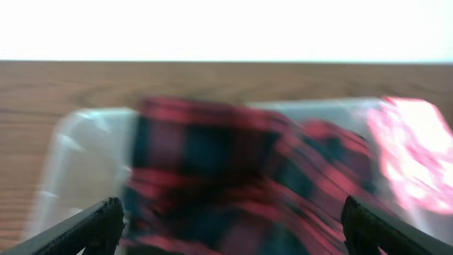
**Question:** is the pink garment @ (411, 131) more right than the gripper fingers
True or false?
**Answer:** true

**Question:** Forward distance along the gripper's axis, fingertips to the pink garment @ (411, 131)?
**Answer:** 11.2 inches forward.

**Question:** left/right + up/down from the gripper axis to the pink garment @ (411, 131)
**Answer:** 12.6 inches right and 4.2 inches down.

